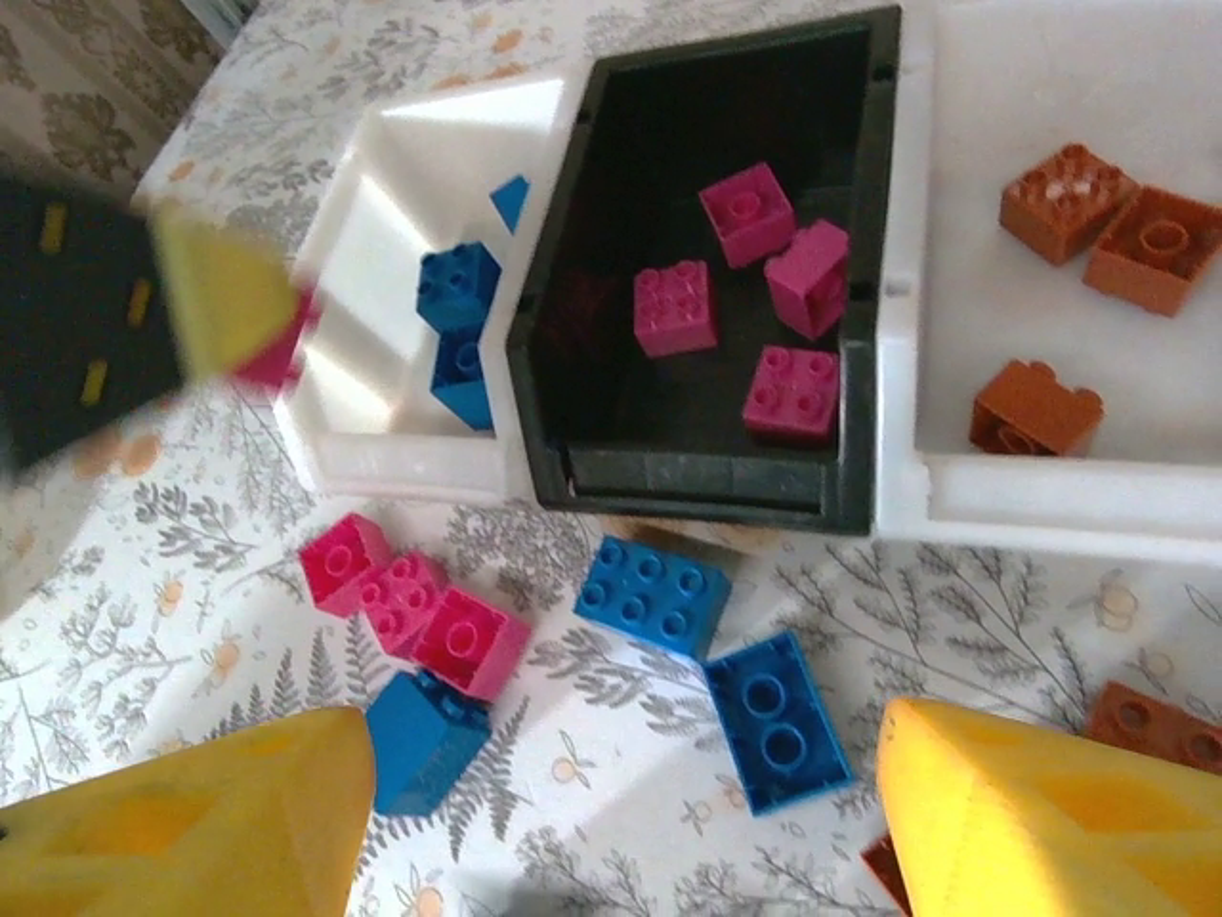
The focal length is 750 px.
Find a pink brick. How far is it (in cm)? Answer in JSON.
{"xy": [749, 209], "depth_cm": 32.0}
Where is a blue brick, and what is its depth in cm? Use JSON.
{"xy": [787, 749], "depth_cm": 22.6}
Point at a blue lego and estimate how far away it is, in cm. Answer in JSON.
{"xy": [430, 730], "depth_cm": 25.7}
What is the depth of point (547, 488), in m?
0.28
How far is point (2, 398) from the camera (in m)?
0.13
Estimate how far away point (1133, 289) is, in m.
0.25
